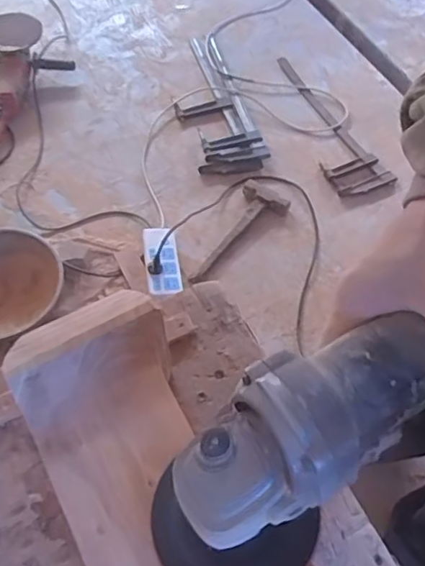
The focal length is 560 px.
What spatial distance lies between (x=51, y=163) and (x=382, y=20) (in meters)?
1.217

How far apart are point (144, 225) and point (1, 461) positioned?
3.377ft

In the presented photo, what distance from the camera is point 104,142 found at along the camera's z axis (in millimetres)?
1579

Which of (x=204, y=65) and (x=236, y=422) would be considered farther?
(x=204, y=65)

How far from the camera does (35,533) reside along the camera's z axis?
1.403 feet

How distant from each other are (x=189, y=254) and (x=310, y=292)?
1.013 feet

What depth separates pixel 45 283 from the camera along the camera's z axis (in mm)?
1337

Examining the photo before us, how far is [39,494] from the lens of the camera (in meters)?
0.441

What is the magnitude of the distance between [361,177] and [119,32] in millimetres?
942

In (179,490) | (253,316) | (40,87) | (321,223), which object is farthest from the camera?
(40,87)

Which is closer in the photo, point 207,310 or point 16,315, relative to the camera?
point 207,310

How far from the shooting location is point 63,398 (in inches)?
14.84

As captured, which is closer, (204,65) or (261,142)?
(261,142)

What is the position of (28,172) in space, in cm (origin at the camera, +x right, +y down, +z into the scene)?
(-48.8, -29.4, 150.6)

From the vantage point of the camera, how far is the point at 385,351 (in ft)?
0.949

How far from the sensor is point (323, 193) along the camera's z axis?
1517 mm

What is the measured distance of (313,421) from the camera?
262mm

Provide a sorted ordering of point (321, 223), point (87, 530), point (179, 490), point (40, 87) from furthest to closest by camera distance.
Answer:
1. point (40, 87)
2. point (321, 223)
3. point (87, 530)
4. point (179, 490)

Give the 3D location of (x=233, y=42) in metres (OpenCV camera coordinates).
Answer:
(0.068, -0.804, 1.838)

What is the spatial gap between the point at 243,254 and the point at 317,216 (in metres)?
0.237

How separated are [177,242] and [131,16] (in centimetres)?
95.9

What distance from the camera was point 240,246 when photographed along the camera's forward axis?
1.411 m

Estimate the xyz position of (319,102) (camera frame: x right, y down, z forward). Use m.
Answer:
(0.325, -0.549, 1.670)
